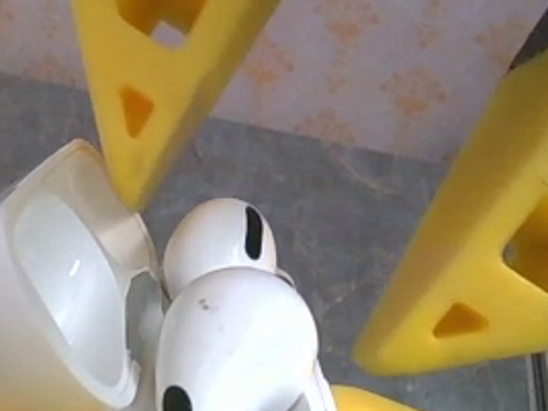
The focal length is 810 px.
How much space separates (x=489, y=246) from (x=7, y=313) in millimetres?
58

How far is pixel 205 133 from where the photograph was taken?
70.0 cm

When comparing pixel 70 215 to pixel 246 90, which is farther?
pixel 246 90

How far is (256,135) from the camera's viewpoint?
707mm

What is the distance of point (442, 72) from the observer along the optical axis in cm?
72.0

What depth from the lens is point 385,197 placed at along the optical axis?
0.659 m

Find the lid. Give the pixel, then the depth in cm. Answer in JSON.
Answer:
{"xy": [29, 295], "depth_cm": 7.1}

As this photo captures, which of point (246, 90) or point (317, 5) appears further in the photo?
point (246, 90)

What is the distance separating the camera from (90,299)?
8.1 cm

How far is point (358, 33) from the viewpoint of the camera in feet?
2.340

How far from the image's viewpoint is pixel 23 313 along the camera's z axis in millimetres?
69

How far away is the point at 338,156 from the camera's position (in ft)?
2.294

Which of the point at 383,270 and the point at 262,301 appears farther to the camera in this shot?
the point at 383,270

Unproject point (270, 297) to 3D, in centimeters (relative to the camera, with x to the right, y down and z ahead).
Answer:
(0.0, 0.9, 8.3)

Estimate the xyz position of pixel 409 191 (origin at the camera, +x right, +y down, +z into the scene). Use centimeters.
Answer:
(11.0, -1.3, 66.9)

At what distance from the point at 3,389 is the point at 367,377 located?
0.448m

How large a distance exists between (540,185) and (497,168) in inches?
0.47

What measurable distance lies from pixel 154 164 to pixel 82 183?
0.012 meters
